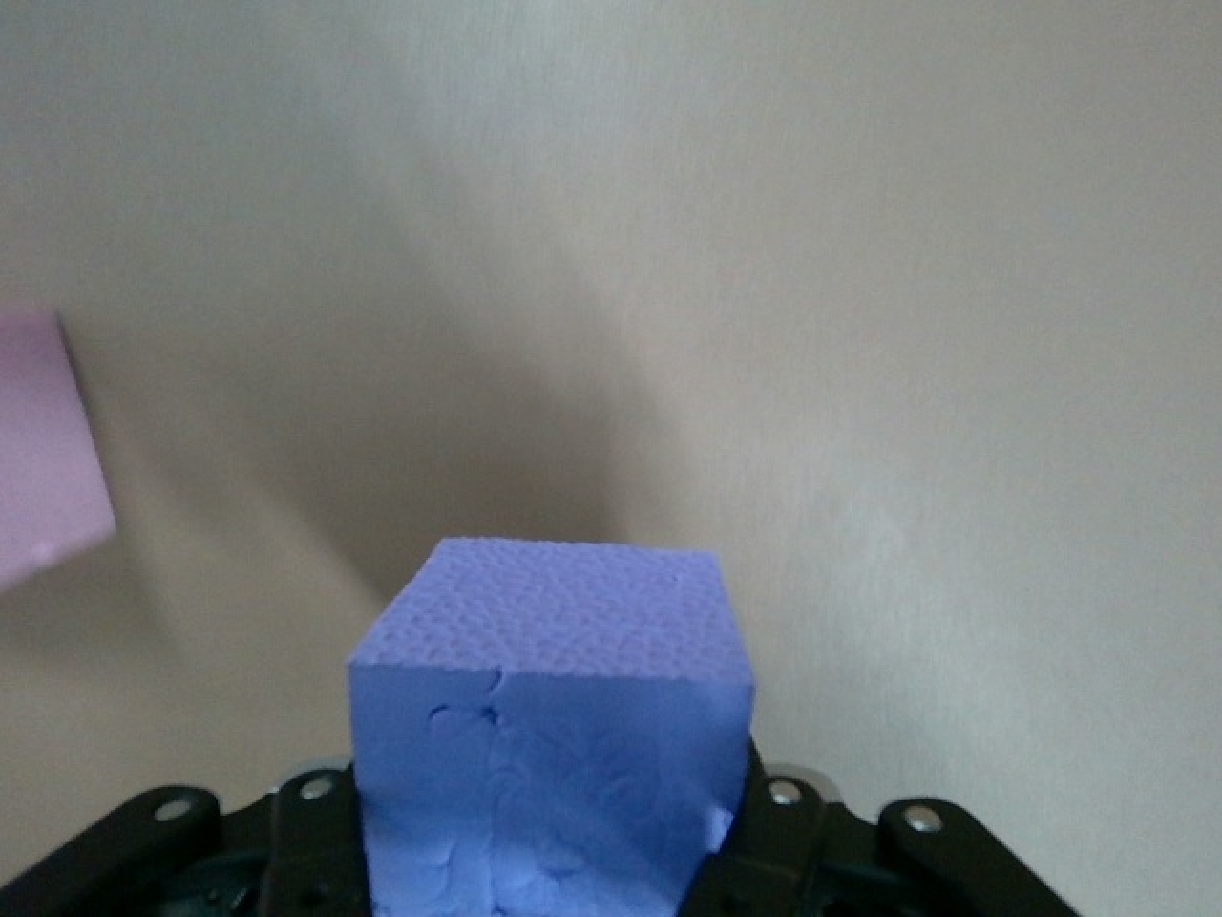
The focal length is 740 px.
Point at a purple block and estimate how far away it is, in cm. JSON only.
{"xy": [548, 696], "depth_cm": 10.3}
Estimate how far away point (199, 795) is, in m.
0.111
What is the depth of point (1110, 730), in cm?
21.7
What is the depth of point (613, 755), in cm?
10.5
